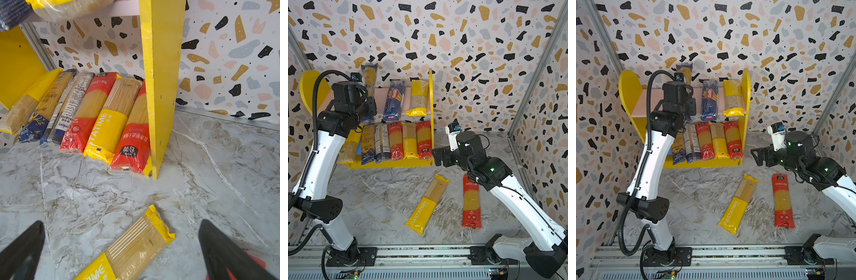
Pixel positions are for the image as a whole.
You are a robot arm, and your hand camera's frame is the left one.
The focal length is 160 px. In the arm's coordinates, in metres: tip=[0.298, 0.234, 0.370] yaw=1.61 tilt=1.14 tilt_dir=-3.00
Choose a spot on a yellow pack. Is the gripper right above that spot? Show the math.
Yellow pack: at (134, 249)
Spot straight below the gripper: (150, 257)
Error right in the image ≈ -0.036 m
Error up in the image ≈ 0.014 m
Image right, in the arm's axes = (cos(yaw), sin(yaw)) = (cos(1.61), sin(1.61)) = (-0.039, 0.999)
Image up, in the arm's axes = (-sin(yaw), cos(yaw)) = (-0.999, -0.039)
Move = error right × image right + error up × image up = -0.036 × (-0.039, 0.999) + 0.014 × (-0.999, -0.039) = (-0.013, -0.037) m
Target = tip + move = (0.298, 0.234) + (-0.013, -0.037) = (0.285, 0.197) m
Length of the move = √((-0.013)² + (-0.037)²) = 0.039 m
Lined up (within 0.02 m)? 0.039 ≥ 0.02, so no
